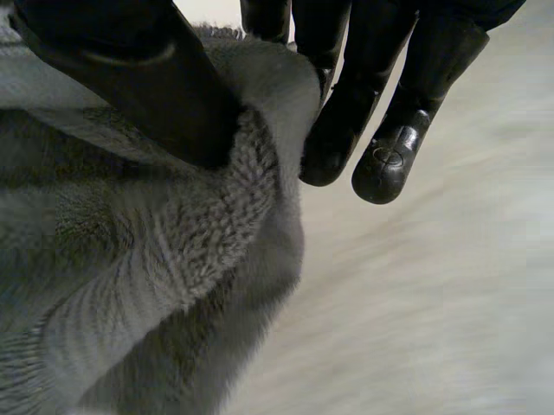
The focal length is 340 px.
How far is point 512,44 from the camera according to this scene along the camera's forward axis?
791 millimetres

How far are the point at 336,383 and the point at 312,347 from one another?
6.3cm

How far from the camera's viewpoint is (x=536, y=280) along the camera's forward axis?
571 mm

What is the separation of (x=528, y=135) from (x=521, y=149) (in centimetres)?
4.0

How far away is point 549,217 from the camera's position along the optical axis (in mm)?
616

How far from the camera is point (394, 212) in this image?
654 millimetres

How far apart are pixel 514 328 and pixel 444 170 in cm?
30.6

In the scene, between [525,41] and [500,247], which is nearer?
[500,247]

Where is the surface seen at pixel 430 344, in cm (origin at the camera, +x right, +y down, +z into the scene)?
(25.0, 22.3, 53.9)

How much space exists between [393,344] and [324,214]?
253 millimetres

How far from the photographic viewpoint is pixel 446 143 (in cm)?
70.8

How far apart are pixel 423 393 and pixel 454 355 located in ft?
0.254

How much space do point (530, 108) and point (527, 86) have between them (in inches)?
2.50

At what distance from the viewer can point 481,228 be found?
617mm

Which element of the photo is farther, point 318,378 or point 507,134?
point 507,134

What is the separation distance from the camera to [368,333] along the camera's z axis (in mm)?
555

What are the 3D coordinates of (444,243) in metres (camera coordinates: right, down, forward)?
(0.308, 0.070, 0.613)

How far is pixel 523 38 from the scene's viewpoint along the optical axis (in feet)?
2.608

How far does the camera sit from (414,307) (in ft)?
1.863

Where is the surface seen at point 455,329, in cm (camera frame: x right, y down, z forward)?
(29.3, 20.3, 54.6)
